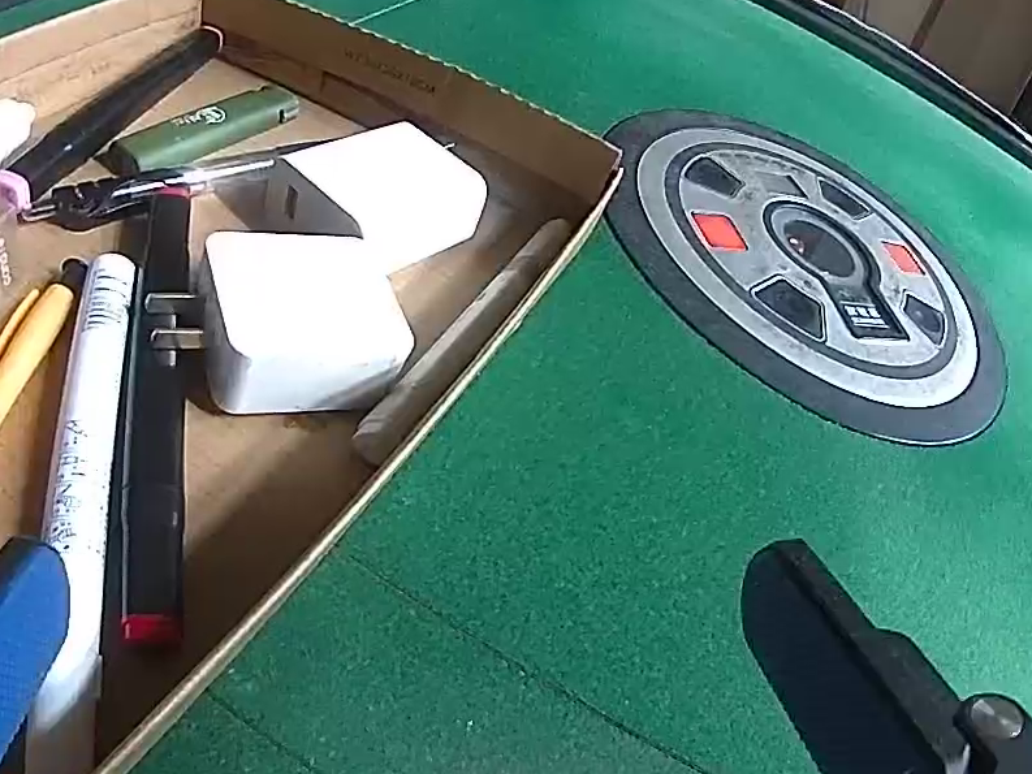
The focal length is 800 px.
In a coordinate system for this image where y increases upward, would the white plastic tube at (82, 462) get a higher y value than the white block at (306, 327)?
no
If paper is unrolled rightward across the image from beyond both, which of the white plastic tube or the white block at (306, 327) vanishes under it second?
the white block
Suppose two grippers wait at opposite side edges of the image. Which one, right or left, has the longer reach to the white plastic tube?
right
